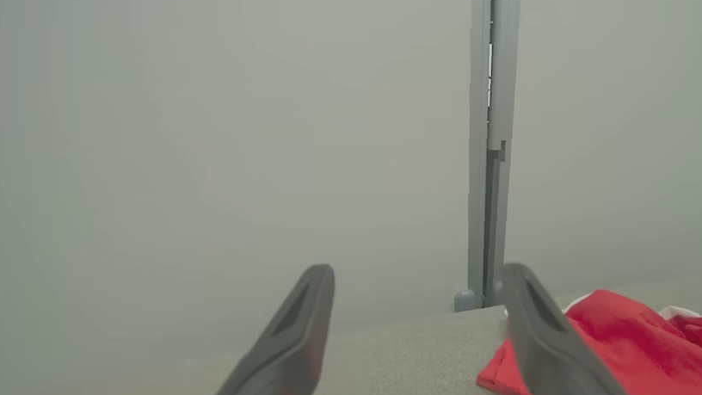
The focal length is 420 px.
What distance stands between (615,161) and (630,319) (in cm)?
49.4

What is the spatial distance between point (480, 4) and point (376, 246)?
405 millimetres

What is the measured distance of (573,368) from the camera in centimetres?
6.6

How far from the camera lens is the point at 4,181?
64.0 cm

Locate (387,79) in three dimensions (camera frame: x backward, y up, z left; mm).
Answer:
(-633, 173, -55)

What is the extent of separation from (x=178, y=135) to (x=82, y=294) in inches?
11.44

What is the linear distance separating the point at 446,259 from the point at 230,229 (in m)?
0.353

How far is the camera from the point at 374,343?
402 millimetres

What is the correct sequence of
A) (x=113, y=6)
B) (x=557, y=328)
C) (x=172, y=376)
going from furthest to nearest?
(x=113, y=6) → (x=172, y=376) → (x=557, y=328)

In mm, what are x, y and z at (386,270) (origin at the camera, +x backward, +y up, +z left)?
(-721, -125, -62)

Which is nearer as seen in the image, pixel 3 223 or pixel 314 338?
pixel 314 338

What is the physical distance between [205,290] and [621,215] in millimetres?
738

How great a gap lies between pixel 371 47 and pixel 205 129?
0.851 feet

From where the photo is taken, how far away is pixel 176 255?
688 millimetres

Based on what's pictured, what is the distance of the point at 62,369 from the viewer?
0.732 meters

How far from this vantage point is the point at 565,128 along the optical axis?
671mm

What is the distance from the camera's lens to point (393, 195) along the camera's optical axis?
2.244 ft

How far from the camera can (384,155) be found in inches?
26.13

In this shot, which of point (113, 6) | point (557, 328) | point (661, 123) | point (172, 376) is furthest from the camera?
point (661, 123)

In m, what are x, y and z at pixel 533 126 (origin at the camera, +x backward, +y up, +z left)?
(-0.668, 0.117, -0.300)

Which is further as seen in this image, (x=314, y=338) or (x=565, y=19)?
(x=565, y=19)

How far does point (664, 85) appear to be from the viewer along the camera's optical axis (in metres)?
0.657

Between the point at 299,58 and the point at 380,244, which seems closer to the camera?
the point at 299,58
